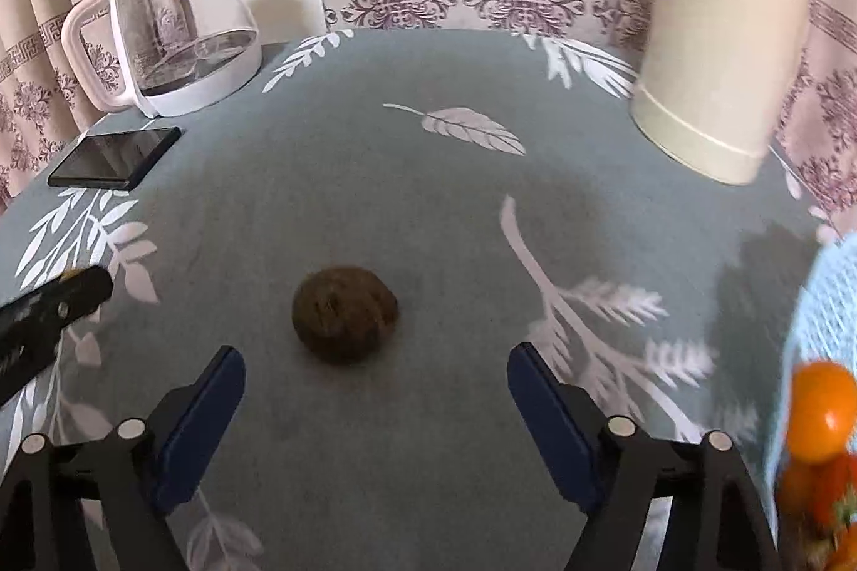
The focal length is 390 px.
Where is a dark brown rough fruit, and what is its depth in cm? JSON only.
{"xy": [342, 307], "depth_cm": 14.2}
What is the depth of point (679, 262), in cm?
15.0
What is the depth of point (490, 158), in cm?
21.5
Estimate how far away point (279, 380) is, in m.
0.15
